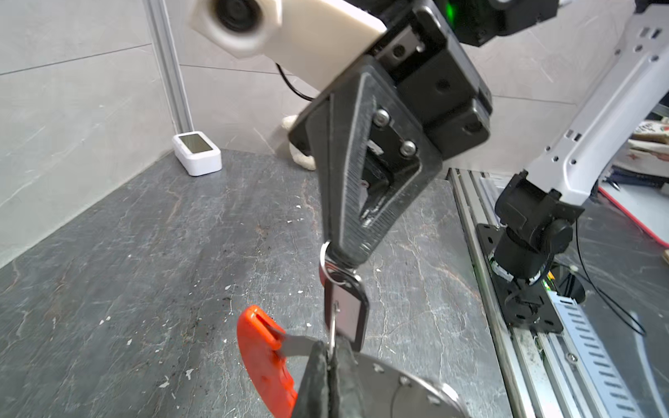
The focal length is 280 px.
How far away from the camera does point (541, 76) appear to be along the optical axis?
22.78 inches

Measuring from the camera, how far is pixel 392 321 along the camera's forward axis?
380 millimetres

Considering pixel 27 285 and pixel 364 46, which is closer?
pixel 364 46

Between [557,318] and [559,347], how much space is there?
1.53 inches

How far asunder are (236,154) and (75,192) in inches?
12.88

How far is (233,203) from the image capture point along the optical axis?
561 mm

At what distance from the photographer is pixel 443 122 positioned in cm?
14.1

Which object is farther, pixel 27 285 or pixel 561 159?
pixel 27 285

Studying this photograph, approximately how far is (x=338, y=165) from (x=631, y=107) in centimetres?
37.0

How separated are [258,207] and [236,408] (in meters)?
0.33

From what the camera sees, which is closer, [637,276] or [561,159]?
[561,159]

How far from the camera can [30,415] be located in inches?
11.05

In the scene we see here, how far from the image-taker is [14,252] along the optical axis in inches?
17.10

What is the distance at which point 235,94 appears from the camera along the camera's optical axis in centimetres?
71.9

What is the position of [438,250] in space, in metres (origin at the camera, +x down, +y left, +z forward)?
(0.066, -0.179, 0.487)

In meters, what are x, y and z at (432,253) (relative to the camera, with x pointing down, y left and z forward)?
(0.069, -0.165, 0.481)

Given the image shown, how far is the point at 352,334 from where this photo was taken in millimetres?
121
